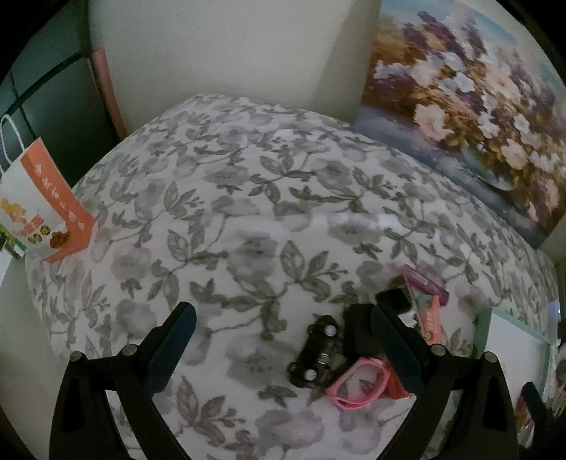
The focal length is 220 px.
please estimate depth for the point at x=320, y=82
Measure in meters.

Approximately 0.410 meters.

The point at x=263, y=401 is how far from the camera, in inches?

Approximately 6.7 inches.

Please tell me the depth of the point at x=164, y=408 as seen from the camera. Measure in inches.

Approximately 6.1 inches.

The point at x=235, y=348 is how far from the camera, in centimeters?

Approximately 19.8 centimeters.

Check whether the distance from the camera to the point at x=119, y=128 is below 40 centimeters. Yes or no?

No.

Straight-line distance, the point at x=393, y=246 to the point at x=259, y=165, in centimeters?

Approximately 23.7 centimeters.

